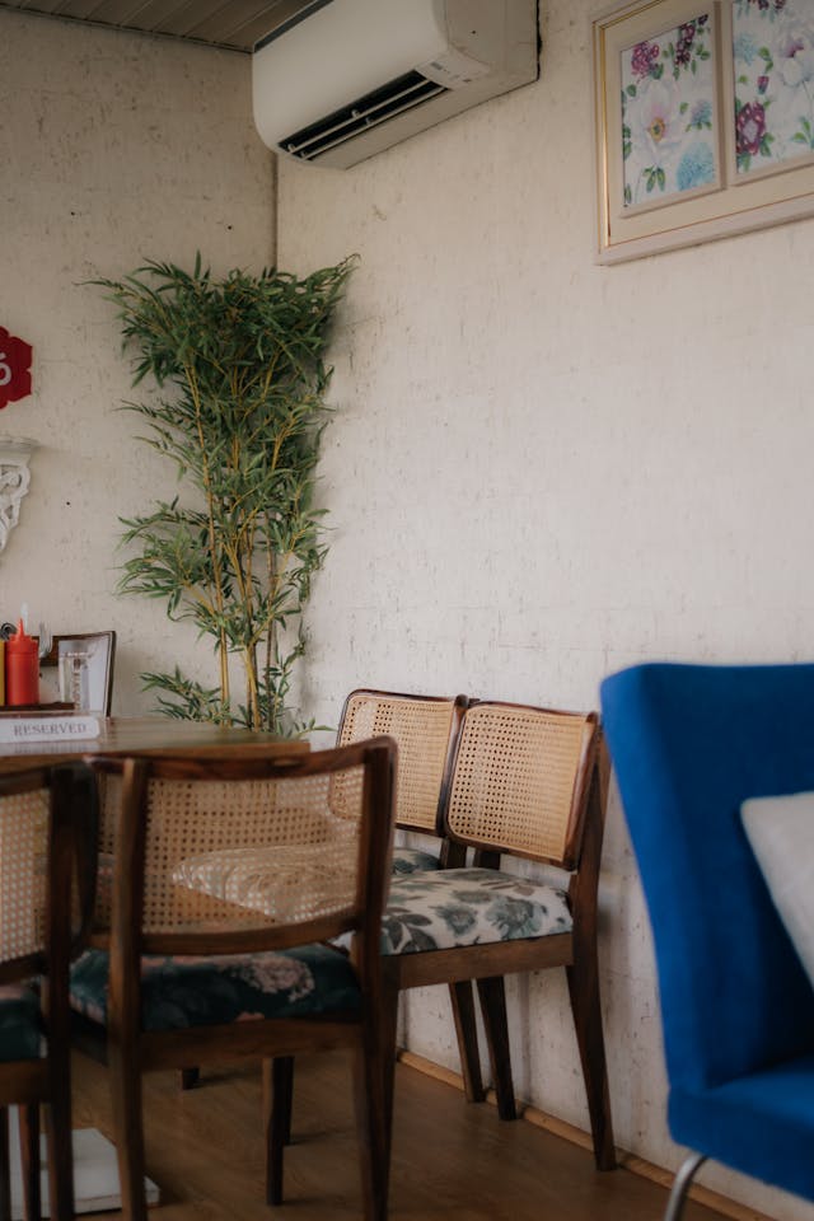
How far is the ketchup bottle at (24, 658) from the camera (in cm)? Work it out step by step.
Endpoints: (20, 619), (19, 708)
Real size ≈ 20.7 cm
Size in pixels = √((20 - 19)² + (708 - 619)²) = 89 px
Focal length ≈ 1340 px
Distance = focal length × real size / size in pixels = 1340 × 20.7 / 89 = 311.7 cm
